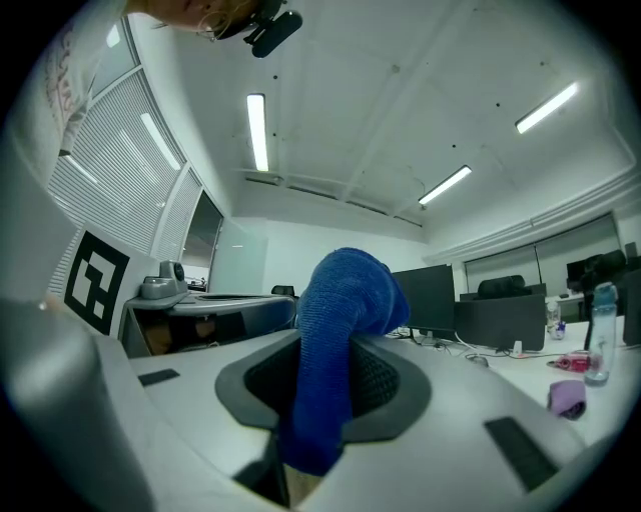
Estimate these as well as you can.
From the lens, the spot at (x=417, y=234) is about 389.6 cm away.
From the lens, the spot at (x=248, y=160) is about 256.6 cm away.
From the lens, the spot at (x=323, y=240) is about 312.8 cm away.
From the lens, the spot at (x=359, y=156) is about 244.6 cm away.
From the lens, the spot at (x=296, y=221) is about 313.9 cm away.
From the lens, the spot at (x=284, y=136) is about 211.1 cm away.
